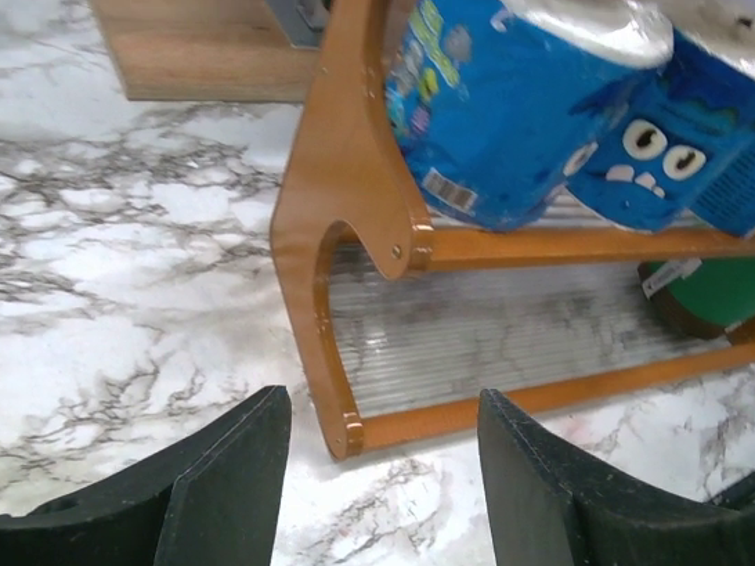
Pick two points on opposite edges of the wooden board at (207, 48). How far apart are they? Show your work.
True size ≈ 18.6 cm
Edges: (109, 48), (306, 48)
Size in the image = 306 − 109 = 197 px
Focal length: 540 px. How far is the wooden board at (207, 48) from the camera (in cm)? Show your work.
Distance from the camera = focal length × true size / size in the image = 540 × 18.6 / 197 = 51.0 cm
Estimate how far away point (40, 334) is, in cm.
32.1
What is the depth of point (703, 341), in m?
0.57
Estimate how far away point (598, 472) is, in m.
0.09
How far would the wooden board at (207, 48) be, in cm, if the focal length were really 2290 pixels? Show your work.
Distance from the camera = focal length × true size / size in the image = 2290 × 18.6 / 197 = 216.2 cm
